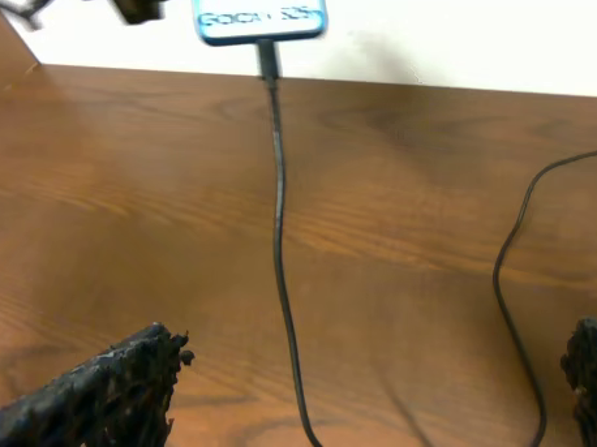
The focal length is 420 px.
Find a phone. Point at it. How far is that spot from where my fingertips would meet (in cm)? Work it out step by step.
Where the fingertips would meet: at (361, 365), depth ≈ 9.5 cm
Phone: at (249, 9), depth ≈ 23.9 cm
Forward = object depth − fingertip depth = 23.9 − 9.5 = 14.4 cm
Right of the fingertips ≈ -6.4 cm
Down from the fingertips ≈ -14.9 cm
Total distance = √(forward² + right² + down²) = √(14.4² + (-6.4)² + (-14.9)²) = 21.7 cm
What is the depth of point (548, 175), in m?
0.55
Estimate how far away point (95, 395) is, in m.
0.07
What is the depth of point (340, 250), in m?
0.51
